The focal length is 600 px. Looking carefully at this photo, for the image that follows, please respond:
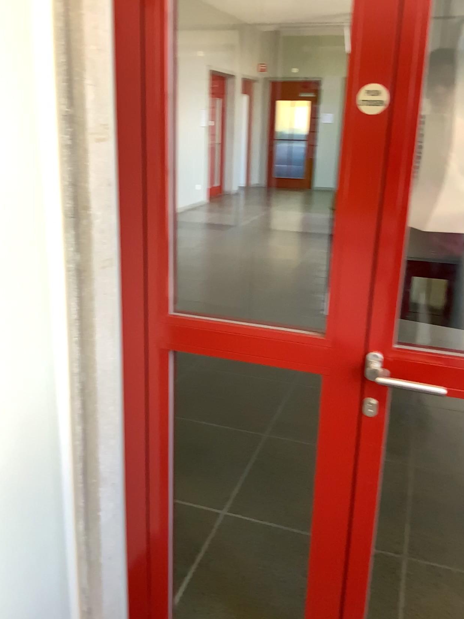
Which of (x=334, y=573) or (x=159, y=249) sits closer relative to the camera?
(x=159, y=249)

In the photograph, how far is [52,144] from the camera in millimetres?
1350

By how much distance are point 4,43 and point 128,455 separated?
1.06 metres

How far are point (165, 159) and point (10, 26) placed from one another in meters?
0.43

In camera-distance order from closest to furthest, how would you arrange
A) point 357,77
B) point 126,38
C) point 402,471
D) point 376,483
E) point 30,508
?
point 357,77, point 126,38, point 30,508, point 376,483, point 402,471

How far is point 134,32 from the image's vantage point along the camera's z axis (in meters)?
1.32

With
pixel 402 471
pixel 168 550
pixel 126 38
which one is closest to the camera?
pixel 126 38

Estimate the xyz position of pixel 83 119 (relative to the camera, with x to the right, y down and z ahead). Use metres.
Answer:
(-0.35, -0.44, 1.38)

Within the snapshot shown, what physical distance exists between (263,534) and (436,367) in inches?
54.1

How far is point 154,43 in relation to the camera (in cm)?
131

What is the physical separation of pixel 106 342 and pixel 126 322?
8cm

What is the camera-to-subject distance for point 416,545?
93.8 inches

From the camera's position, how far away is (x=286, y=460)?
2.91 m

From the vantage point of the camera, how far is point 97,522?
1700mm

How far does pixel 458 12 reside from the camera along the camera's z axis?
1.13m

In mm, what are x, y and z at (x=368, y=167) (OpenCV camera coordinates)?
(284, -296, 1243)

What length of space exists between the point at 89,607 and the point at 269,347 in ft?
3.19

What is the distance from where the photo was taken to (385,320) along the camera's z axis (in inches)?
52.3

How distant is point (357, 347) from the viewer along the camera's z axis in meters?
1.37

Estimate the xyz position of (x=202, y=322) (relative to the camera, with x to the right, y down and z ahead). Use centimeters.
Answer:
(-8, 3, 152)

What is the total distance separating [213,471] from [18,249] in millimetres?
1749

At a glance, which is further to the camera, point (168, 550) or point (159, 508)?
point (168, 550)

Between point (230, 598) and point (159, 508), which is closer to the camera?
point (159, 508)
